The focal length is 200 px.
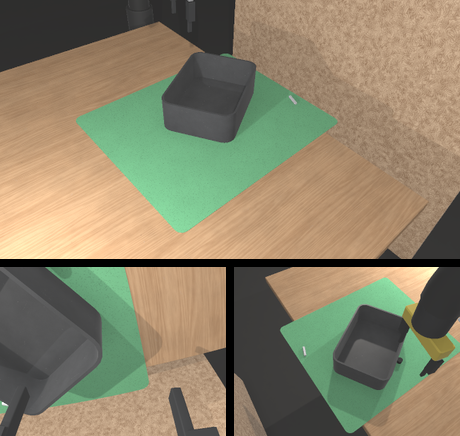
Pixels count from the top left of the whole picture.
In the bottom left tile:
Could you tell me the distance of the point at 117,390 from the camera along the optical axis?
0.366 meters

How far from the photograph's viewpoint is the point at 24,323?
273 millimetres

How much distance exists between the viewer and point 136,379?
0.352 metres

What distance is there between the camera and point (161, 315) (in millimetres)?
284

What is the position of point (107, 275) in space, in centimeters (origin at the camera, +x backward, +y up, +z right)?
(-24.5, 9.7, -0.7)

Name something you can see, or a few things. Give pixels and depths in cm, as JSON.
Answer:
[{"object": "bin", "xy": [5, 318], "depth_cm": 26.6}]

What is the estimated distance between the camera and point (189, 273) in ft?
0.812

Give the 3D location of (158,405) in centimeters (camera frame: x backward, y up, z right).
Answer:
(-69.3, -19.4, 16.2)

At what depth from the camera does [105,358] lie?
1.053 feet

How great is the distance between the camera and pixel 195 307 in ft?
0.914

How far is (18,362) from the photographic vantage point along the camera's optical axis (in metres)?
0.313
